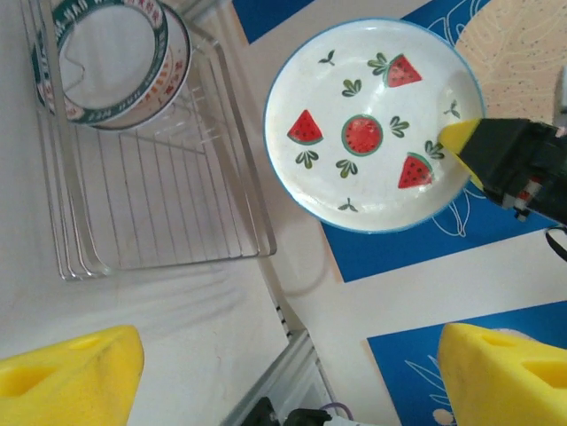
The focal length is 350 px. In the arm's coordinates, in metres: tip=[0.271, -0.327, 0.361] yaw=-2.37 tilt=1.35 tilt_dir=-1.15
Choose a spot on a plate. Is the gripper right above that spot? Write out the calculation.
Plate: pixel (363, 98)
Going straight down, the gripper lands: left of the image
Offset right in the image ≈ 0.120 m
Offset up in the image ≈ 0.273 m
Image right, in the arm's axes = (cos(yaw), sin(yaw)) = (cos(-2.37), sin(-2.37)) = (-0.717, -0.697)
Image up, in the arm's axes = (-sin(yaw), cos(yaw)) = (0.697, -0.717)
Move = offset right × image right + offset up × image up = 0.120 × (-0.717, -0.697) + 0.273 × (0.697, -0.717) = (0.104, -0.279) m
Goal = tip + move = (0.271, -0.327) + (0.104, -0.279) = (0.375, -0.606) m
Length of the move = √(0.104² + (-0.279)²) = 0.298 m
Lined up (within 0.02 m)? 0.298 ≥ 0.02, so no
